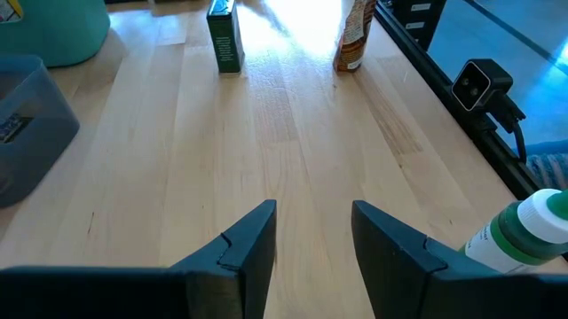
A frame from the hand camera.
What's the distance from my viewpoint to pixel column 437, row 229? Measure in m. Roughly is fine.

0.25m

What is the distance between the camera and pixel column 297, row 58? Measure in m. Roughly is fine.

0.43m

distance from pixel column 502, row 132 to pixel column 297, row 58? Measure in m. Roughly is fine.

0.28m

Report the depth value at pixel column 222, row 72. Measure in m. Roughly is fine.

0.40m

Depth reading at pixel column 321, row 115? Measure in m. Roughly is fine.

0.35m

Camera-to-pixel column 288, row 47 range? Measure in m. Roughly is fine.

0.45m

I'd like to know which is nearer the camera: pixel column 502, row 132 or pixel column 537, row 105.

pixel column 502, row 132

